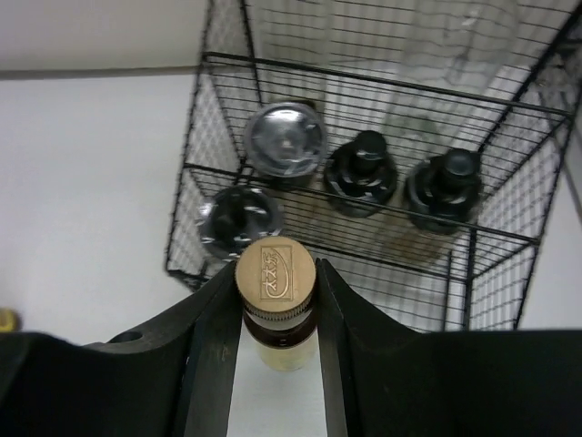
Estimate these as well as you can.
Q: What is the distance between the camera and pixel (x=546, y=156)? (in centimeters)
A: 43.6 cm.
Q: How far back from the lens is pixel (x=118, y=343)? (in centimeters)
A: 6.6 cm.
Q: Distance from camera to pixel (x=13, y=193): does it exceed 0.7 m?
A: No.
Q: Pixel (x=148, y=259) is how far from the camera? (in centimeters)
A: 40.1 cm.
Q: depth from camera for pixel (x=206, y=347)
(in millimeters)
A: 84 mm.
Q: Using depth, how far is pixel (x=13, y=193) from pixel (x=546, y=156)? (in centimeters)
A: 66.2 cm.
